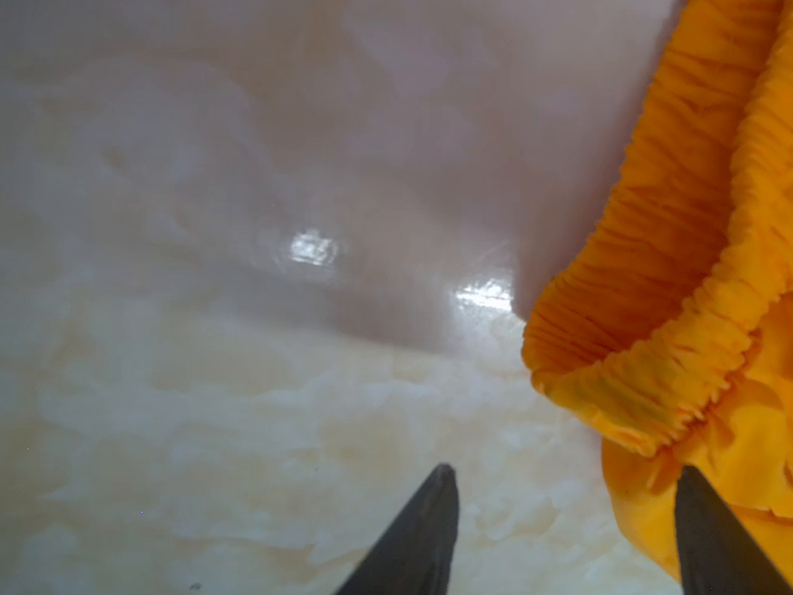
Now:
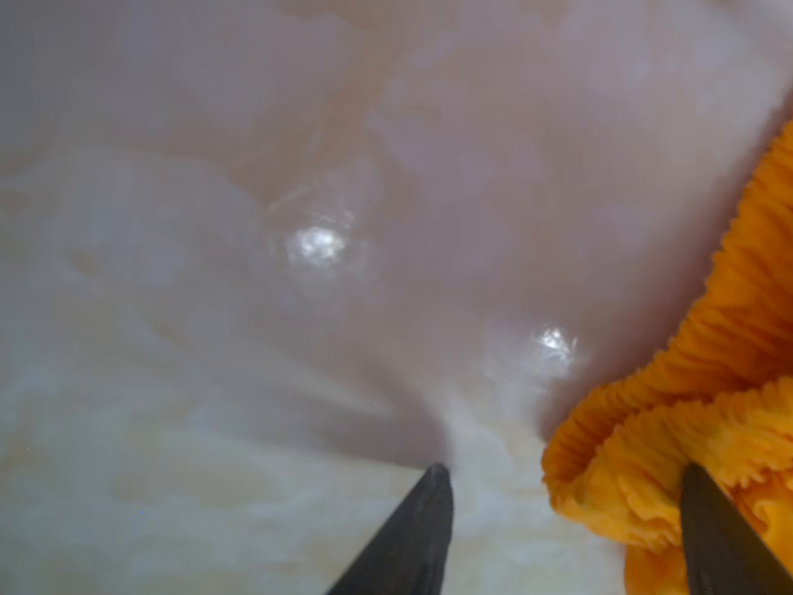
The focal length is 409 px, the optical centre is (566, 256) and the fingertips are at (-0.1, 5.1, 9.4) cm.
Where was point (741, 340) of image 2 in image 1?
[659, 219]
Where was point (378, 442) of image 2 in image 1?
[377, 326]
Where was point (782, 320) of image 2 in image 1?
[692, 199]
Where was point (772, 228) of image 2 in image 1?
[671, 118]
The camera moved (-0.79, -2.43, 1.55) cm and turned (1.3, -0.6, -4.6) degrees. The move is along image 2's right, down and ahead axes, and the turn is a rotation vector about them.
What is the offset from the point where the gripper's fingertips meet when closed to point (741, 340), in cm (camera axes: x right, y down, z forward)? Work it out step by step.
Same point in image 1: (659, 219)
Lens distortion: small
Corrected for the turn = (659, 219) rotated by (-1.3, 0.6, 4.6) degrees = (666, 236)
Disparity in y = 236 − 340 = -104 px
Pixels from centre = 236 − 256 = -20 px
Depth = (focal length × move down − pixels from centre × move ahead) / disparity = (409 × (-2.43) − (-20) × 1.55) / (-104) = (-993.87 − (-31)) / (-104) = -962.87 / (-104) = 9.3 cm
Right of the camera = (x − centre x) × depth / focal length = (741 − 566) × 9.3 / 409 = 4.0 cm
Down from the camera = (y − centre y) × depth / focal length = (340 − 256) × 9.3 / 409 = 1.9 cm
Offset = (right, down, depth) − fingertips = (4.0, 1.9, 9.3) − (-0.1, 5.1, 9.4) = (4.1, -3.2, -0.1) cm
Is that point where the fingertips would close? no
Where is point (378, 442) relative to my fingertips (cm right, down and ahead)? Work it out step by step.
Same point in image 1: (377, 326)
Lens distortion: small
Corrected for the turn = (377, 326) rotated by (-1.3, 0.6, 4.6) degrees = (376, 320)
Disparity in y = 320 − 442 = -122 px
Pixels from centre = 320 − 256 = 64 px
Depth = (focal length × move down − pixels from centre × move ahead) / disparity = (409 × (-2.43) − 64 × 1.55) / (-122) = (-993.87 − 99.2) / (-122) = -1093.07 / (-122) = 9.0 cm
Right of the camera ≈ -4.1 cm
Down from the camera ≈ 3.8 cm
Offset = (right, down, depth) − fingertips = (-4.1, 3.8, 9.0) − (-0.1, 5.1, 9.4) = (-4.0, -1.3, -0.4) cm
Is that point where the fingertips would close? maybe
